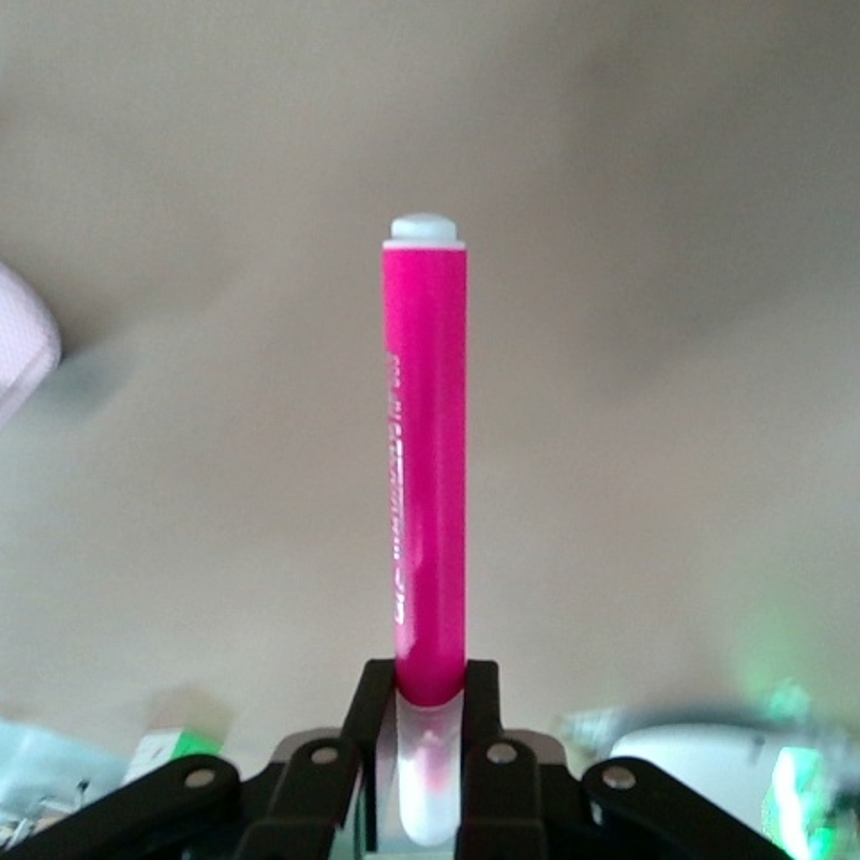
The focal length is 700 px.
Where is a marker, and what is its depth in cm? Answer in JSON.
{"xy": [425, 258], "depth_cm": 10.8}
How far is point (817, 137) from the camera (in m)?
0.189
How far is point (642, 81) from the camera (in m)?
0.186
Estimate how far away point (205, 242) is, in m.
0.244
